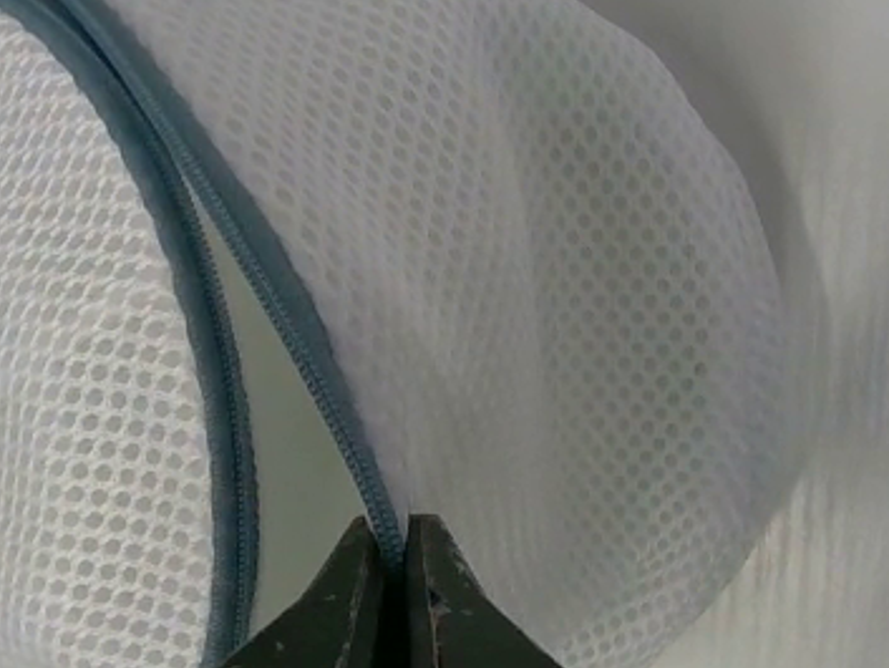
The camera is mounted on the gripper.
Prompt: Suppose the blue zip strip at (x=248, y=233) gets bumped rightward in the photo. Does that move it toward the centre?
A: yes
B: no
Response: A: yes

Prompt: Would taping a card over the left half of the image leave the blue zip strip mostly uncovered?
A: yes
B: no
Response: B: no

